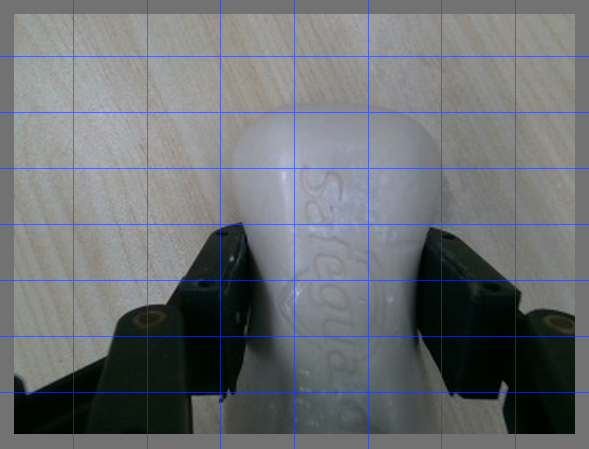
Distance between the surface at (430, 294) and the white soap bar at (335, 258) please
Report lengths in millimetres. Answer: Approximately 25 millimetres.
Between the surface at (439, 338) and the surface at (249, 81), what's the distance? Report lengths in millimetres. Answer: Approximately 86 millimetres.
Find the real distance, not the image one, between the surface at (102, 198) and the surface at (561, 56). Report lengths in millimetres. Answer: Approximately 144 millimetres.
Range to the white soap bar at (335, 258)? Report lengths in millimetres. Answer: Approximately 72 millimetres.
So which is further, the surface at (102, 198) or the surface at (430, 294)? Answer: The surface at (102, 198).
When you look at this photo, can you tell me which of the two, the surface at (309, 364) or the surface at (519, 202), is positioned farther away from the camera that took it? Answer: The surface at (519, 202).
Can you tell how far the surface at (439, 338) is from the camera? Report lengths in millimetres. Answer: Approximately 78 millimetres.
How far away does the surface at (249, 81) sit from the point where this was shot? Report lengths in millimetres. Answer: Approximately 113 millimetres.
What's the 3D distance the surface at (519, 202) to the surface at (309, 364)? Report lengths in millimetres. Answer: Approximately 84 millimetres.
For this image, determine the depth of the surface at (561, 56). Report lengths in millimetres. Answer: Approximately 115 millimetres.
